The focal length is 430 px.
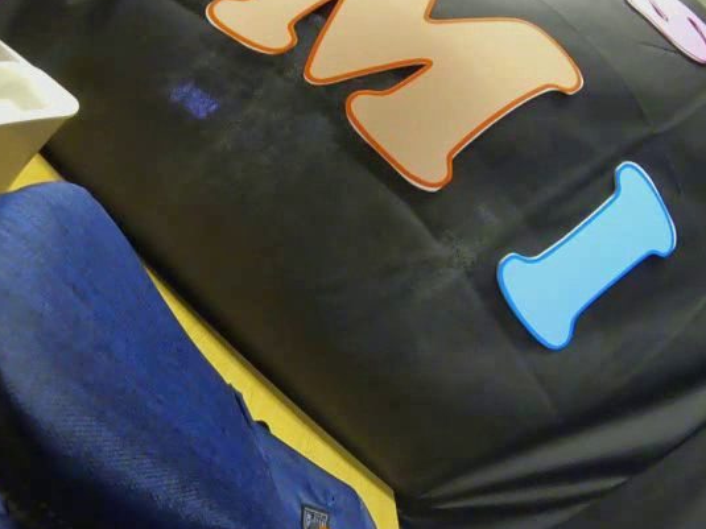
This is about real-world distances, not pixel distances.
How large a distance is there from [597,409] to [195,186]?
2.220 ft

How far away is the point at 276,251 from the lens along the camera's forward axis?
0.507m

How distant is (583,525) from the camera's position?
23.50 inches

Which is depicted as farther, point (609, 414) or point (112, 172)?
point (609, 414)

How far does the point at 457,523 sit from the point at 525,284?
0.486m

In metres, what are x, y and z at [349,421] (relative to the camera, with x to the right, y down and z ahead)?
(-0.002, 0.250, 0.558)

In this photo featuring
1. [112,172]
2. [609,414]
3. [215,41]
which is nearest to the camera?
[215,41]

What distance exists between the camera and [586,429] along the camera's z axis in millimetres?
549

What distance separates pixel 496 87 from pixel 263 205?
1.064 feet

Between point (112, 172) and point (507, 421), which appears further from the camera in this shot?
point (507, 421)

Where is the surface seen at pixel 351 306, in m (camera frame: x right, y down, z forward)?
(-0.001, 0.059, 0.519)

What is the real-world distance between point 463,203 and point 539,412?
0.355 metres

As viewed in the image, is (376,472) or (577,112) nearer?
(577,112)

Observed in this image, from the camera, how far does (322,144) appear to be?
0.474m

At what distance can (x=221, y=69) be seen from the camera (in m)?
0.453

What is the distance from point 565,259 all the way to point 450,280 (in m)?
0.159

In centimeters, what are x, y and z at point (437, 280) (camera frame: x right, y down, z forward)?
(10.3, 1.9, 50.8)

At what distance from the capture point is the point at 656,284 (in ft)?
1.658

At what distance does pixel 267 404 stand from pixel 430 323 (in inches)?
9.62

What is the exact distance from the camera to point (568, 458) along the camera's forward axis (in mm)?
559

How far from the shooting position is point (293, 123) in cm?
46.9

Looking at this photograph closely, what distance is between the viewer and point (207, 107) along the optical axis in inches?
18.40

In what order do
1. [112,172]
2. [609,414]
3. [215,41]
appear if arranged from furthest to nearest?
[609,414] → [112,172] → [215,41]
